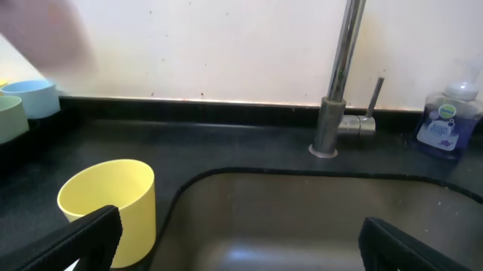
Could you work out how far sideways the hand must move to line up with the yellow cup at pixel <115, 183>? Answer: left by 13.3 centimetres
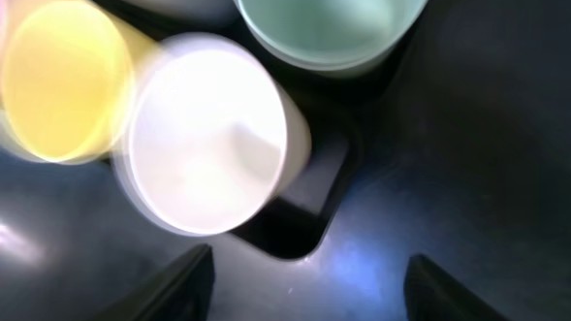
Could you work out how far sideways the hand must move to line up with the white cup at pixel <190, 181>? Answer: left by 5.5 centimetres
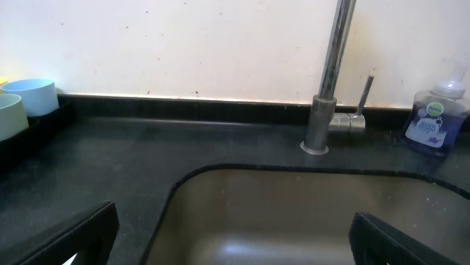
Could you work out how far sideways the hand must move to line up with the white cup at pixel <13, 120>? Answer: left by 33.6 centimetres
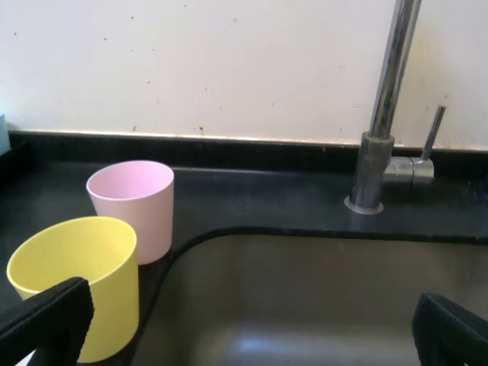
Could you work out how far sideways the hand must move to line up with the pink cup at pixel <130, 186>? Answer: left by 12.5 centimetres
